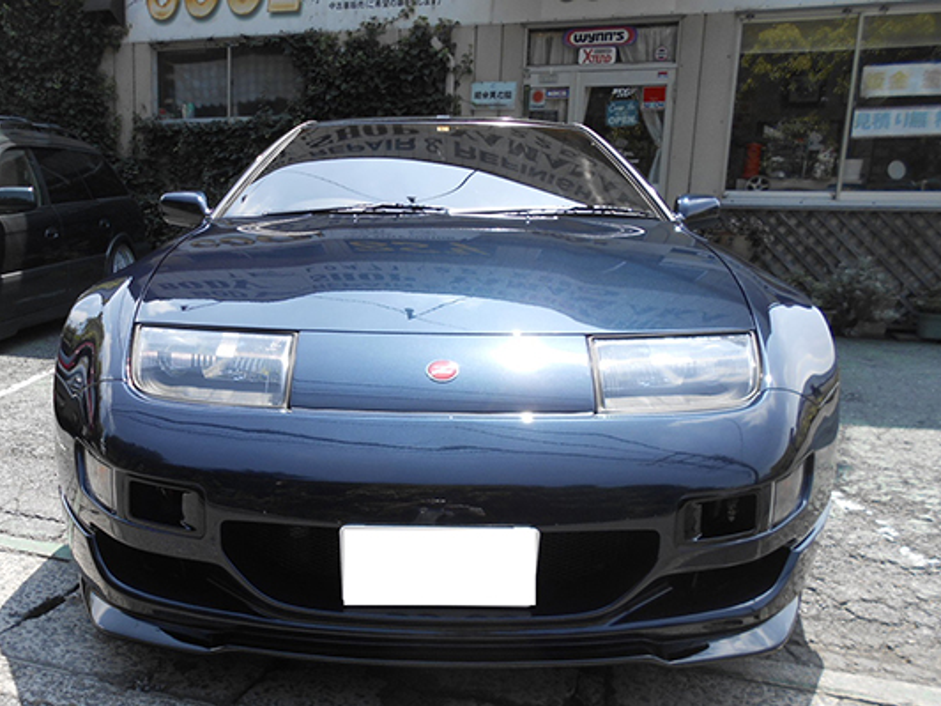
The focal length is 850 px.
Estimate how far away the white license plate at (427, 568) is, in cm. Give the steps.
Edges: (340, 567), (538, 568)
Real span ≈ 33.2 cm
Apparent span = √((538 − 340)² + (568 − 567)²) = 198 px
Depth = focal length × real span / apparent span = 850 × 33.2 / 198 = 142.5 cm
